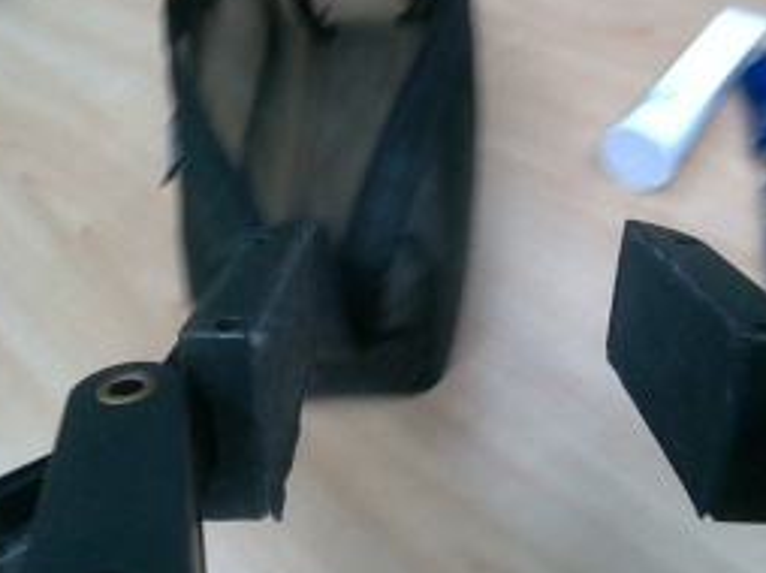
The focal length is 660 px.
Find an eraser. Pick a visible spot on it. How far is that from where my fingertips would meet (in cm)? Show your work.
Where the fingertips would meet: pixel (451, 282), depth ~ 11.2 cm
Eraser: pixel (646, 143), depth ~ 22.1 cm
Forward = object depth - fingertip depth = 22.1 - 11.2 = 10.9 cm
Right of the fingertips ~ 7.4 cm
Down from the fingertips ~ -4.0 cm
Distance = sqrt(forward**2 + right**2 + down**2) = sqrt(10.9**2 + 7.4**2 + (-4.0)**2) = 13.8 cm
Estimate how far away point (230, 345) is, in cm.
7.2
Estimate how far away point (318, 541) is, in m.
0.172
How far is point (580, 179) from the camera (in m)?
0.241
